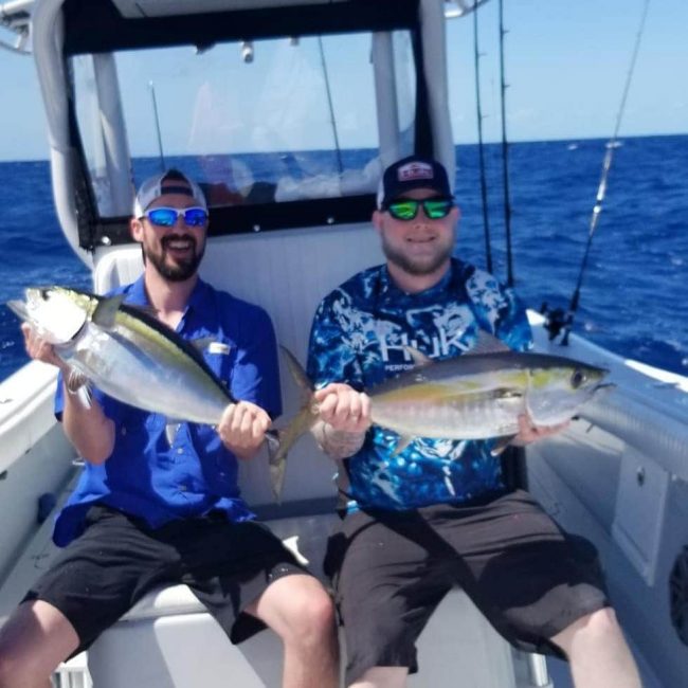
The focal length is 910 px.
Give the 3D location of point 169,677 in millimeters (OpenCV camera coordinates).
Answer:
(-477, 915, 2498)

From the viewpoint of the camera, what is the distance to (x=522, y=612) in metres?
2.31

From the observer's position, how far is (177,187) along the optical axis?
294 centimetres

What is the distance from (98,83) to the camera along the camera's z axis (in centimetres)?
352

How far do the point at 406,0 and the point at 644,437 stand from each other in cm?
183

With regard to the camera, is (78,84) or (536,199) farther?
(536,199)

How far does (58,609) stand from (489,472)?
1246 mm

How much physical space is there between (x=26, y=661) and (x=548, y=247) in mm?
10268

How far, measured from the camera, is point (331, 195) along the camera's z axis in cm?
353

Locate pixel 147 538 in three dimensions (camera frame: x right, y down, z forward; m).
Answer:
(-0.57, 0.56, 2.63)

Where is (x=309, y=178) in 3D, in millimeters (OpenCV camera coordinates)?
(-135, -649, 3570)

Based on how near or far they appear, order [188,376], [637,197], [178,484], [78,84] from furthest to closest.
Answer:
[637,197] → [78,84] → [178,484] → [188,376]

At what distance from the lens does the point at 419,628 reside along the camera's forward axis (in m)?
2.37

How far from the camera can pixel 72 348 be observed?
2.25 m

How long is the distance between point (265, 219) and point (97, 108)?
31.2 inches

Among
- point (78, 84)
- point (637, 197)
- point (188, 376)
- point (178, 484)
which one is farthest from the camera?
point (637, 197)

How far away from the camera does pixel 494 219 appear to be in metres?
14.3

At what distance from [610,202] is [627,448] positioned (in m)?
13.9

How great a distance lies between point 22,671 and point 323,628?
0.75m

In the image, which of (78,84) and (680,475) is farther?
(78,84)

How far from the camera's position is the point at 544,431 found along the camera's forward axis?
2314mm

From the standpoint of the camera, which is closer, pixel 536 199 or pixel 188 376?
pixel 188 376

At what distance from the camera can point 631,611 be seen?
314cm
